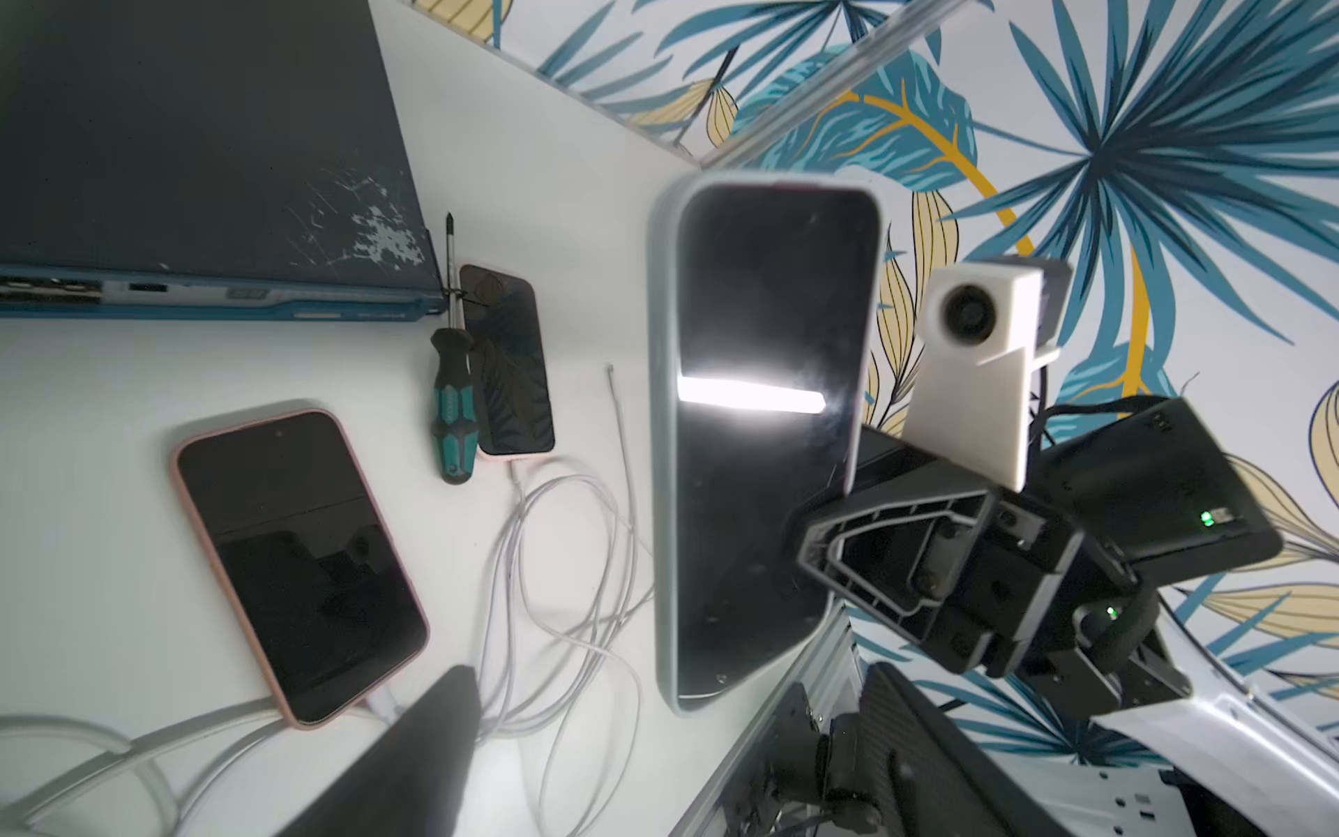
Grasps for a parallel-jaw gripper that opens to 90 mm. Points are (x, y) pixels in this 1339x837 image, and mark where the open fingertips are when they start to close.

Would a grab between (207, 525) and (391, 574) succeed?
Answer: No

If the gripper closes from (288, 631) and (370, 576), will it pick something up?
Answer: No

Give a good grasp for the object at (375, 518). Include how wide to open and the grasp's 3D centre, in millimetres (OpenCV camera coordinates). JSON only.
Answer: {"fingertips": [[205, 608], [393, 518]], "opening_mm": 90, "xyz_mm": [-198, 73, 259]}

